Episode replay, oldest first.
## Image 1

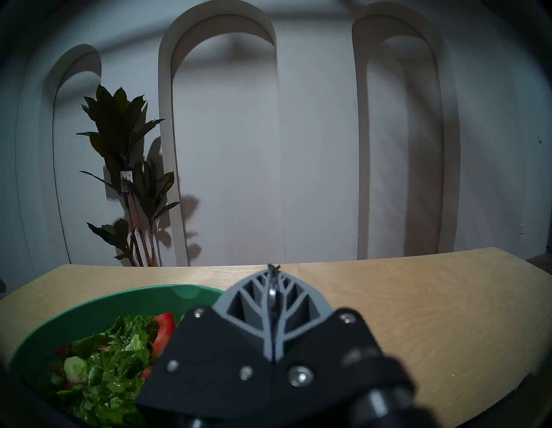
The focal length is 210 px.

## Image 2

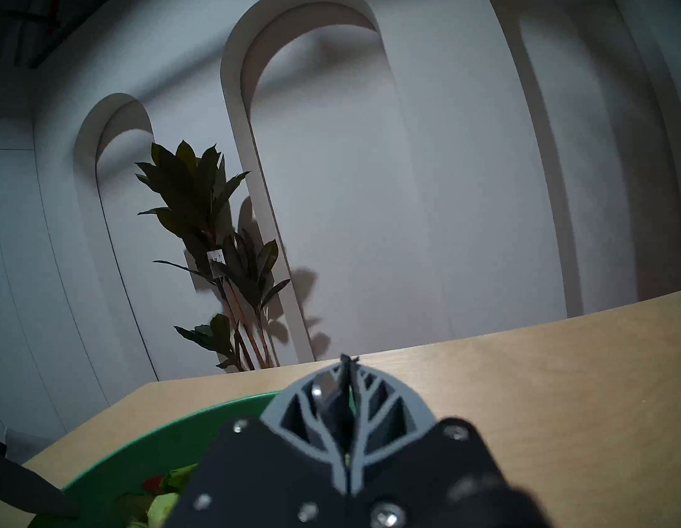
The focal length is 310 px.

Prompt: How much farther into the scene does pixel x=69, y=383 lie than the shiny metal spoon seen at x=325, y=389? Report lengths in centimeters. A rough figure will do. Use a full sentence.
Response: The depth gap between the shiny metal spoon seen at x=325, y=389 and the farther pixel x=69, y=383 is 169 centimetres.

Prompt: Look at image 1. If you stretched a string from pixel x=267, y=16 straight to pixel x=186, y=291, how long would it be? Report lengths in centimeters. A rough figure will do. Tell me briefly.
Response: The distance of pixel x=267, y=16 from pixel x=186, y=291 is about 168 centimetres.

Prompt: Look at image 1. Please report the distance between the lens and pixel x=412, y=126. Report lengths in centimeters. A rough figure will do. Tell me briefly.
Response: The depth of pixel x=412, y=126 is 145 centimetres.

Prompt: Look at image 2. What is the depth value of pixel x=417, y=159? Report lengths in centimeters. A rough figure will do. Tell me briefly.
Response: The distance from the camera to pixel x=417, y=159 is 128 centimetres.

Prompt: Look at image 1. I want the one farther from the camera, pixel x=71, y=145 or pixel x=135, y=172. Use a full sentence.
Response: Out of pixel x=71, y=145 and pixel x=135, y=172, the one further from the camera is pixel x=71, y=145.

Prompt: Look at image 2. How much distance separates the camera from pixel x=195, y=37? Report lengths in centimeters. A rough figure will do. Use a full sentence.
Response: Seen from the camera, pixel x=195, y=37 lies at a depth of 144 centimetres.

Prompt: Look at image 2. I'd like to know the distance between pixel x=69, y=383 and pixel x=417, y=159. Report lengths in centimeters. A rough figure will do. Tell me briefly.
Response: The straight-line distance between pixel x=69, y=383 and pixel x=417, y=159 is 260 centimetres.

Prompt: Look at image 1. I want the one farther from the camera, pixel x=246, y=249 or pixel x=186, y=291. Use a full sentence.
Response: Given pixel x=246, y=249 and pixel x=186, y=291, the farther one from the lens is pixel x=246, y=249.

